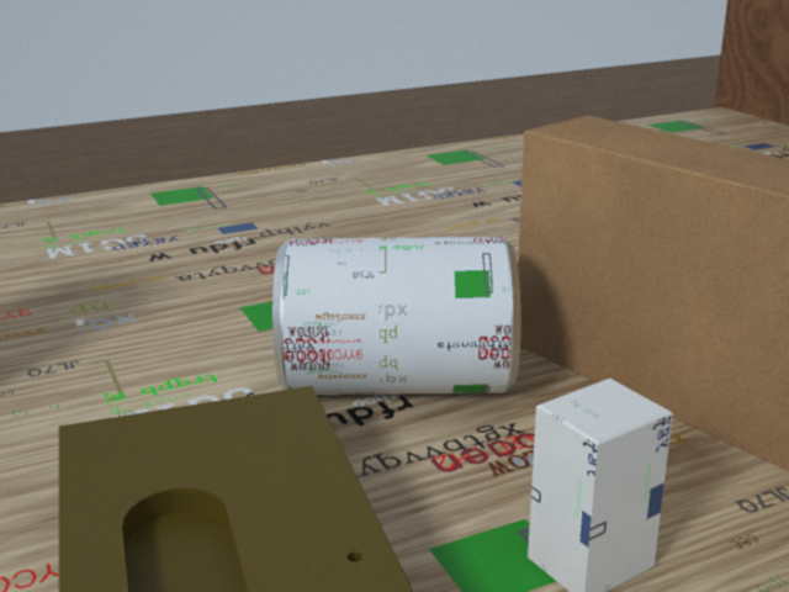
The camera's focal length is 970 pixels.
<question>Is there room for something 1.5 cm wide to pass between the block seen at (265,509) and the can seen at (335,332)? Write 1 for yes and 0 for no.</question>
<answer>1</answer>
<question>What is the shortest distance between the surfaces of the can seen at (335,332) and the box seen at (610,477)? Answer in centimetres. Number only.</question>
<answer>8.1</answer>
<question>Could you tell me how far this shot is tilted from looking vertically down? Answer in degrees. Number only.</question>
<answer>66</answer>
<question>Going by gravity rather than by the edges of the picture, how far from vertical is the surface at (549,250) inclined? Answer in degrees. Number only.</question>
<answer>0</answer>
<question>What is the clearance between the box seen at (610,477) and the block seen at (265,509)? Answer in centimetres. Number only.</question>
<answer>5.7</answer>
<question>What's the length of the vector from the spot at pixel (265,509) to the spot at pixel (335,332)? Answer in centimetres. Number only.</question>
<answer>11.2</answer>
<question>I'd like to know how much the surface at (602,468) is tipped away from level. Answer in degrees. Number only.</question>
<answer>90</answer>
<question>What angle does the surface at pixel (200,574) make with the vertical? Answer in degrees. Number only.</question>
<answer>90</answer>
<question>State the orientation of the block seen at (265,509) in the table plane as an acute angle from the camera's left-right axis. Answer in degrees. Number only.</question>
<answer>72</answer>
